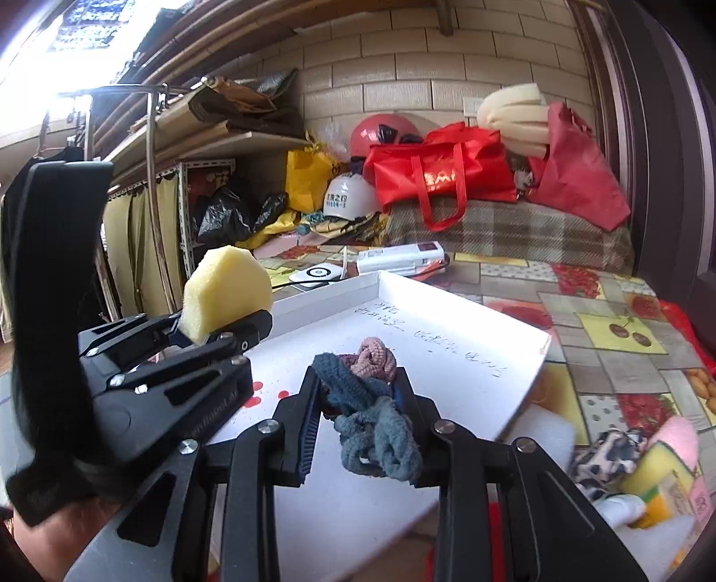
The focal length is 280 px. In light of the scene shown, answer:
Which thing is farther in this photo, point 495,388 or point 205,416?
point 495,388

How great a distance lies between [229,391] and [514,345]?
10.19 inches

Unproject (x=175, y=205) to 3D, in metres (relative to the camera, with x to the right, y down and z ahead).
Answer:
(-0.684, -0.371, 0.843)

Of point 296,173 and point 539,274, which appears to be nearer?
point 539,274

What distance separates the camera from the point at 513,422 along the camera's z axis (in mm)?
160

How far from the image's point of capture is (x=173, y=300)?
79.9cm

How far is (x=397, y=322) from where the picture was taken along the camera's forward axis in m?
0.330

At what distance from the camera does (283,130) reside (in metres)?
0.829

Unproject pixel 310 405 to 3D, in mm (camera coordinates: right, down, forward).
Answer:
(-16, 36, 91)

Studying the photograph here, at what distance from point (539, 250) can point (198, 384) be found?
74.7 centimetres

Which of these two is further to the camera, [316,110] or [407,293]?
[316,110]

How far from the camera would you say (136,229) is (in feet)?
3.293

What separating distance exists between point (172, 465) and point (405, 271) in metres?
0.422

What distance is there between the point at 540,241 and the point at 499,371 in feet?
1.726

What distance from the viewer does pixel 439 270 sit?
49.0 centimetres

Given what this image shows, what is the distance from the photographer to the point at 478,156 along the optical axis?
564mm

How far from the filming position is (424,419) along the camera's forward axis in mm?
85
